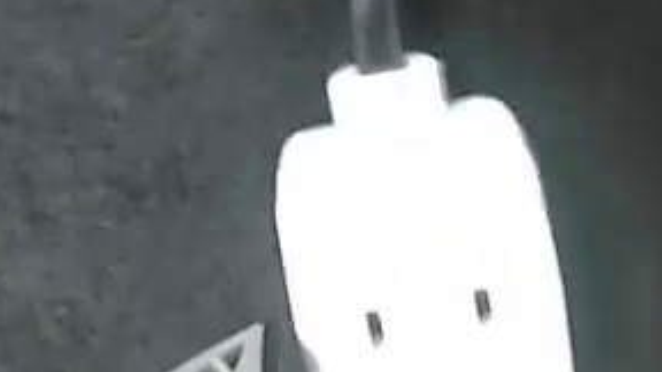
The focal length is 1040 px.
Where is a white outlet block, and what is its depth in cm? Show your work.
Pixel: (433, 327)
Endpoints: (292, 320), (558, 269)
Span in pixels = √((558 − 292)² + (320 − 269)²) = 271 px
Real span ≈ 2.8 cm
Distance = focal length × real span ÷ span in pixels = 1040 × 2.8 ÷ 271 = 10.7 cm
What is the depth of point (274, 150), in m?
0.129
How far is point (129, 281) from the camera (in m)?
0.137
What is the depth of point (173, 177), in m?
0.131
